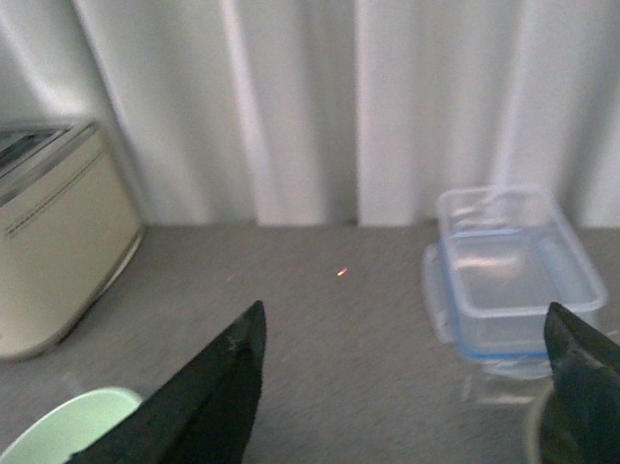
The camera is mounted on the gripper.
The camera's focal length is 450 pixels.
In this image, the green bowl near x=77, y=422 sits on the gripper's left.
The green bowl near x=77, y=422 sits 341 millimetres from the camera.
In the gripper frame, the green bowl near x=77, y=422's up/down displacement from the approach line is 240 millimetres down.
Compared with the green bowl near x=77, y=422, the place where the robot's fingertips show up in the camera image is higher.
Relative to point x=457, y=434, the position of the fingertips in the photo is higher.
